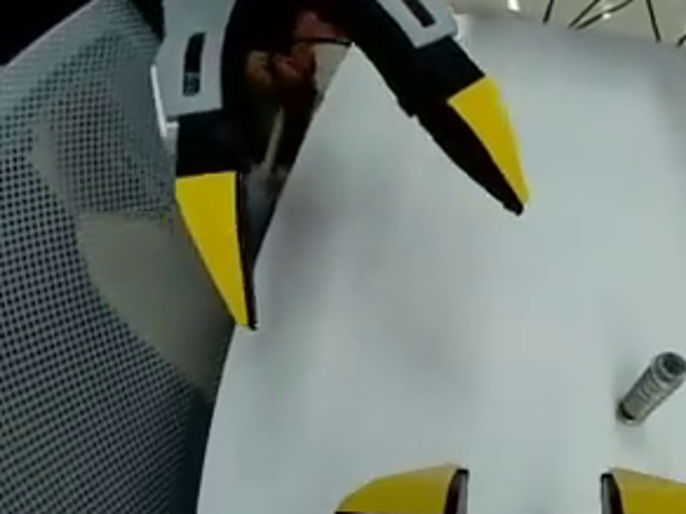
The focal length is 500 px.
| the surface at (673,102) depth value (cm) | 34.3 |
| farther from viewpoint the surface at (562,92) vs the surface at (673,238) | surface at (562,92) |
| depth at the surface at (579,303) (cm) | 24.6 |
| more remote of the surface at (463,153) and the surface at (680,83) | surface at (680,83) |
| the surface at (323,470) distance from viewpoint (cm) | 21.9 |
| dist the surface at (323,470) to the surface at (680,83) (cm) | 43.1 |
